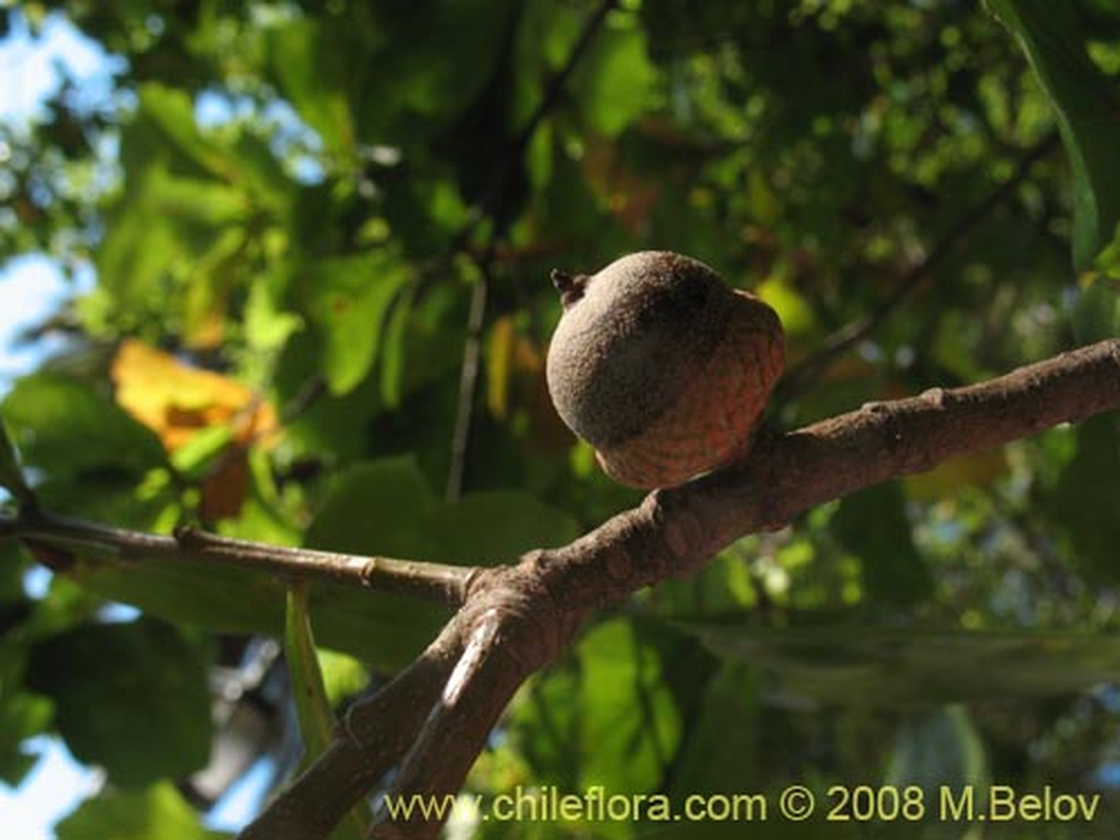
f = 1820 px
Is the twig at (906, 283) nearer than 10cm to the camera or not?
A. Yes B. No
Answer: B.
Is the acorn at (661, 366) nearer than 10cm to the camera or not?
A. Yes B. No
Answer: B.
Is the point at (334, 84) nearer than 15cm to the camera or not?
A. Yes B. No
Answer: B.
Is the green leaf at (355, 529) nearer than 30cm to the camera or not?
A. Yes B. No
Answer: A.
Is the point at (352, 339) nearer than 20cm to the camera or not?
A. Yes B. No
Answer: B.
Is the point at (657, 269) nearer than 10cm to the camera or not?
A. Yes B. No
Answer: B.
